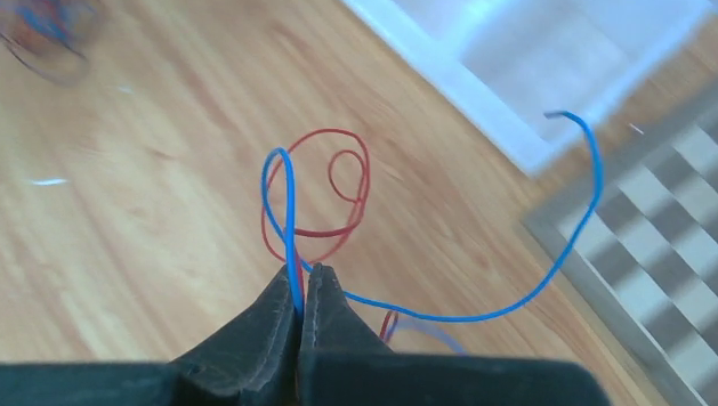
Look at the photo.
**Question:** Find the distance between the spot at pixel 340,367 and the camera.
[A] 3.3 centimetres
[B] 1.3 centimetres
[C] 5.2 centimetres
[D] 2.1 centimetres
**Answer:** A

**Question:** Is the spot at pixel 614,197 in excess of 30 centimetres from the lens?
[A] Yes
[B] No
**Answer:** A

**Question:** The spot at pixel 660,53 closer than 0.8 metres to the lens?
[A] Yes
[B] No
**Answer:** A

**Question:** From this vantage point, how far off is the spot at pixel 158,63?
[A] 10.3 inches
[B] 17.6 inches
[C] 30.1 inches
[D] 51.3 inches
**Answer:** B

